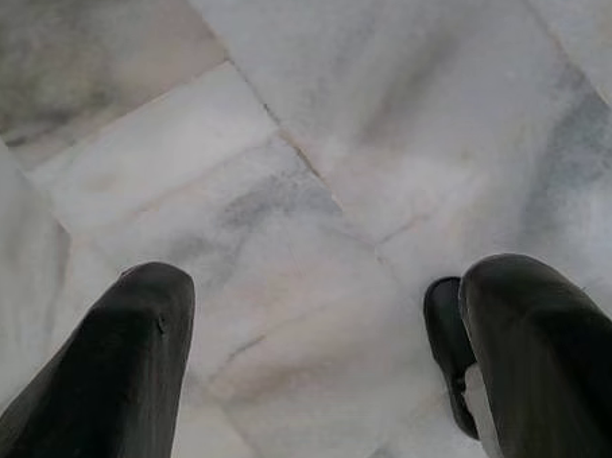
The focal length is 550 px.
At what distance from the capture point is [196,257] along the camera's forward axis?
0.681 meters

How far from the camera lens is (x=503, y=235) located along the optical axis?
647 mm

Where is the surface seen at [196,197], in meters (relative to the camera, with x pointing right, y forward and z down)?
(-0.136, 0.684, -0.039)

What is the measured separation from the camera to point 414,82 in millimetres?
664

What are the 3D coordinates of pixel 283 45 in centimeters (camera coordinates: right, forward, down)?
(-2.6, 68.0, -22.4)

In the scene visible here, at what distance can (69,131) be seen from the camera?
70.6 centimetres

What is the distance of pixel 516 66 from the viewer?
0.656 m

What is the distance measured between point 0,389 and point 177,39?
51.1 cm

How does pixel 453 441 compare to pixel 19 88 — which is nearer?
pixel 453 441

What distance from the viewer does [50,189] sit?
70.6cm

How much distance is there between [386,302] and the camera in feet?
2.148

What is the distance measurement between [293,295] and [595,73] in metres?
0.438

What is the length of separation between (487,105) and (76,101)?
511mm

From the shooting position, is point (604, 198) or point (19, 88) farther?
point (19, 88)

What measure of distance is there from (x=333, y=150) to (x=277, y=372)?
0.915 ft

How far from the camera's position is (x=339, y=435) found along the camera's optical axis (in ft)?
2.146

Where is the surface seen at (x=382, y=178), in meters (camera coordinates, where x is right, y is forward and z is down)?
(0.092, 0.663, -0.059)

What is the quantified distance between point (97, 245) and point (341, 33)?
403 mm

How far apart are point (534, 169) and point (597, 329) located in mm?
628

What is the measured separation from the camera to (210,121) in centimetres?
68.6
